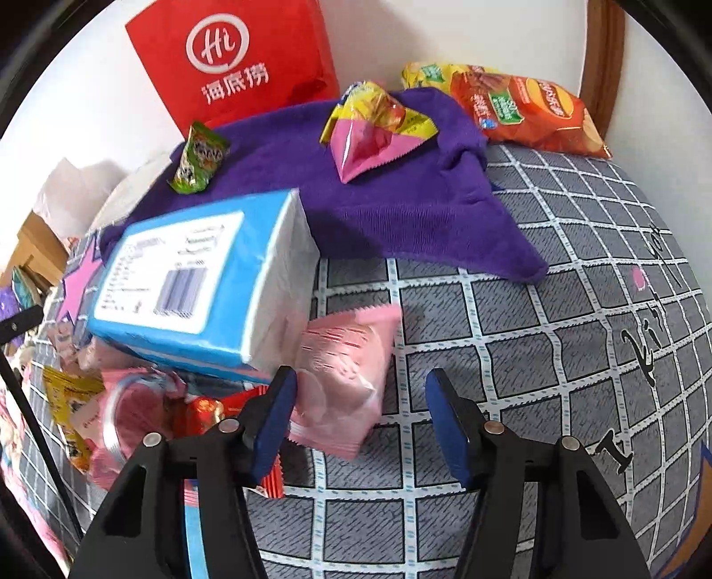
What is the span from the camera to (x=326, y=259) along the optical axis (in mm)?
175

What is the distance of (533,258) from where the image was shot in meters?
0.141

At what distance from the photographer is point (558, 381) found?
0.113 meters

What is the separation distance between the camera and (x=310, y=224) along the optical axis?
0.152 meters

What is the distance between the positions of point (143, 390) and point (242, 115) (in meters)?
0.339

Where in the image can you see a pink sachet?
(347,379)

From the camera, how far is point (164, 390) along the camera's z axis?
0.373ft

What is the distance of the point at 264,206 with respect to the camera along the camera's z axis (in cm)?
12.0

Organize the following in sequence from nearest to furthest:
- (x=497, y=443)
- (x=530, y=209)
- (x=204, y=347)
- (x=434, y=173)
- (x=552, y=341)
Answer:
(x=497, y=443)
(x=204, y=347)
(x=552, y=341)
(x=530, y=209)
(x=434, y=173)

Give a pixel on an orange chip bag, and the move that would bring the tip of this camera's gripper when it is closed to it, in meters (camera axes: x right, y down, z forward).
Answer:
(530, 114), offset (0.173, -0.232, 0.063)

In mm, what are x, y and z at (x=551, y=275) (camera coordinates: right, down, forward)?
(120, -18, 144)

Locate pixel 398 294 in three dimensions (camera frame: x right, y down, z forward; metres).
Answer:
(0.021, -0.005, 0.155)

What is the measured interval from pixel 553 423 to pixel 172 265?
20.9cm

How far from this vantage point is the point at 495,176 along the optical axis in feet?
0.643

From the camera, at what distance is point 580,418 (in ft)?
0.330

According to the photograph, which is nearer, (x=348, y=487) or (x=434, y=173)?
(x=348, y=487)

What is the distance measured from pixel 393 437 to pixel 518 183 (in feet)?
0.702

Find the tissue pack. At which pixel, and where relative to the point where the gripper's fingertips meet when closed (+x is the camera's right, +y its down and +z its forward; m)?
[200, 285], offset (-0.071, -0.044, -0.025)

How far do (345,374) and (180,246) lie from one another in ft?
0.350
